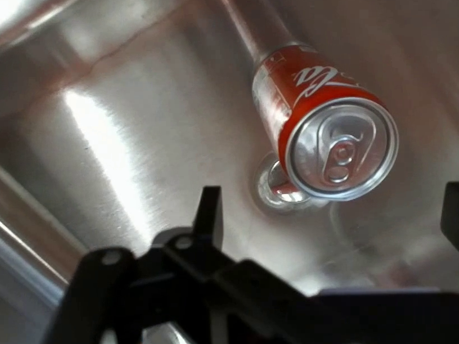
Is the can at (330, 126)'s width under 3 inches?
Yep
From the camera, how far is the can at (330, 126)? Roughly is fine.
In this image, the depth of the can at (330, 126) is roughly 7 inches.
